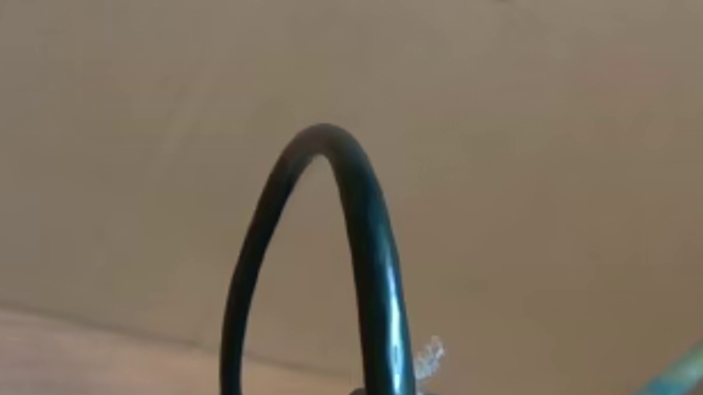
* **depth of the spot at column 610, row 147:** 77.0cm
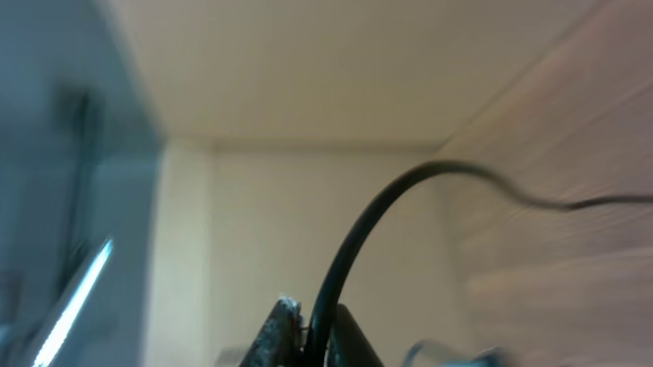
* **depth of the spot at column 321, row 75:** 69.7cm
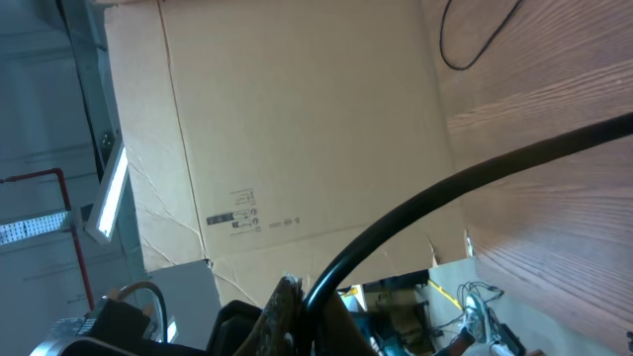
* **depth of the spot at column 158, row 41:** 79.4cm
